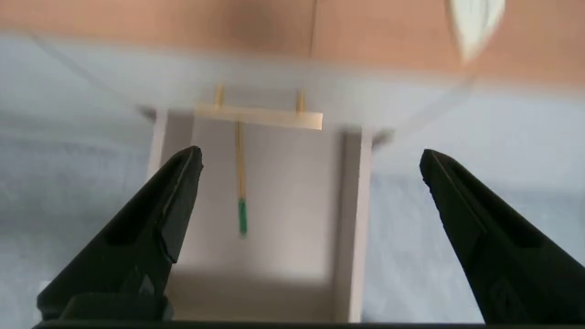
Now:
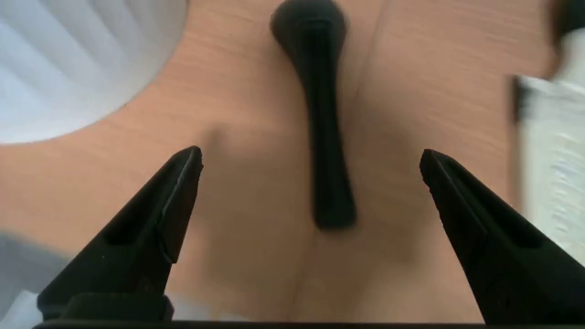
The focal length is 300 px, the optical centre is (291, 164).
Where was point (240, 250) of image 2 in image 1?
[263, 42]
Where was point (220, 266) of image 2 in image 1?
[252, 55]
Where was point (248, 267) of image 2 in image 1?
[271, 52]
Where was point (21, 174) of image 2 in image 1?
[84, 22]
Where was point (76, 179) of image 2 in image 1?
[127, 18]
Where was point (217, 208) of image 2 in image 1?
[238, 19]
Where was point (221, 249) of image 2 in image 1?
[249, 44]
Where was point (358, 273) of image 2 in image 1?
[346, 43]
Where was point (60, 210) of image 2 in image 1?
[124, 42]
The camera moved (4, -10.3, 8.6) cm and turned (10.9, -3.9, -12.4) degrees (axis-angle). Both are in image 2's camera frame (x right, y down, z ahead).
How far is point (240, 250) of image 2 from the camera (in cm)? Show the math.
Match in image 1: (263, 42)
Lens distortion: small
Without the rotation = (263, 42) rotated by (-10.9, 3.9, 12.4) degrees = (304, 103)
Disparity in y = 103 − 250 = -147 px
Pixels from centre = 103 − 164 = -61 px
Depth = (focal length × move down − pixels from centre × move ahead) / disparity = (300 × (-10.3) − (-61) × 8.6) / (-147) = (-3090 − (-524.6)) / (-147) = -2565.4 / (-147) = 17.5 cm
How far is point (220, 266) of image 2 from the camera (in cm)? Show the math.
Match in image 1: (252, 55)
Lens distortion: small
Without the rotation = (252, 55) rotated by (-10.9, 3.9, 12.4) degrees = (291, 113)
Disparity in y = 113 − 266 = -153 px
Pixels from centre = 113 − 164 = -51 px
Depth = (focal length × move down − pixels from centre × move ahead) / disparity = (300 × (-10.3) − (-51) × 8.6) / (-153) = (-3090 − (-438.6)) / (-153) = -2651.4 / (-153) = 17.3 cm
